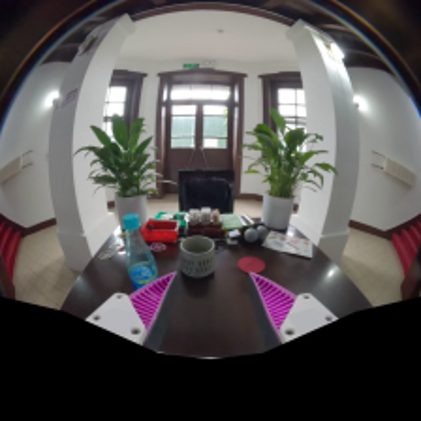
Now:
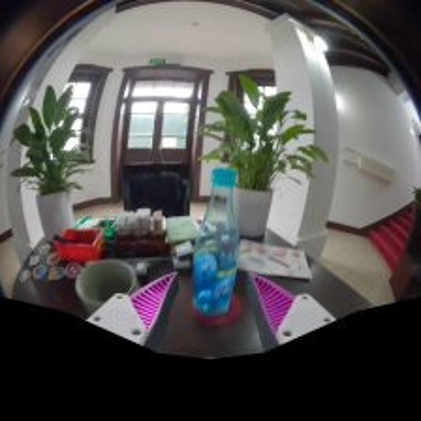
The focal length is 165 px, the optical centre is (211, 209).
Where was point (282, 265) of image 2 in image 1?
[294, 248]
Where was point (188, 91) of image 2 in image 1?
[225, 93]
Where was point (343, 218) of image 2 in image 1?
[369, 220]
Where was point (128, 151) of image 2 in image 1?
[172, 150]
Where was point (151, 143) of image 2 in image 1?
[193, 143]
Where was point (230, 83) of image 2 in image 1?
[263, 87]
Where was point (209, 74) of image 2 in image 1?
[243, 77]
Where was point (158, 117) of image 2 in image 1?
[198, 119]
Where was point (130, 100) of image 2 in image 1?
[169, 103]
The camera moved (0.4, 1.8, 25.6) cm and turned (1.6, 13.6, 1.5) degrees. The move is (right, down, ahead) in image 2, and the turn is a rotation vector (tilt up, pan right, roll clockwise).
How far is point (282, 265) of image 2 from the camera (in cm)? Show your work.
Same point in image 1: (294, 248)
Lens distortion: too large to triangulate
Estimated depth ≈ 37.7 cm
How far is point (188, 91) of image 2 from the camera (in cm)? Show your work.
Same point in image 1: (225, 93)
Lens distortion: too large to triangulate
Estimated depth ≈ 287.8 cm
